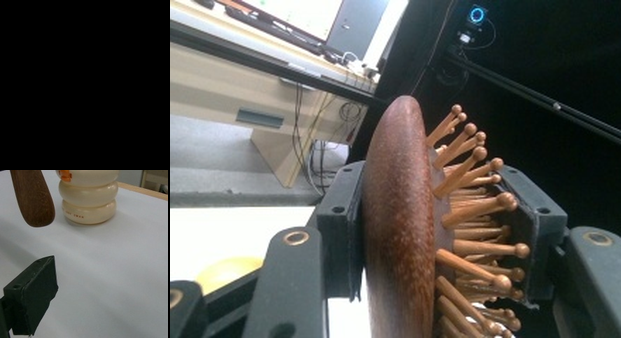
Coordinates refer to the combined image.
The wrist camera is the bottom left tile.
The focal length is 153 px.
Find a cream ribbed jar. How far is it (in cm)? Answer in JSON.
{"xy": [89, 199], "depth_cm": 23.6}
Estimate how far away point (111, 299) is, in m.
0.167
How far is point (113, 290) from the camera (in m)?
0.176
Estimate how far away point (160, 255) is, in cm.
22.1
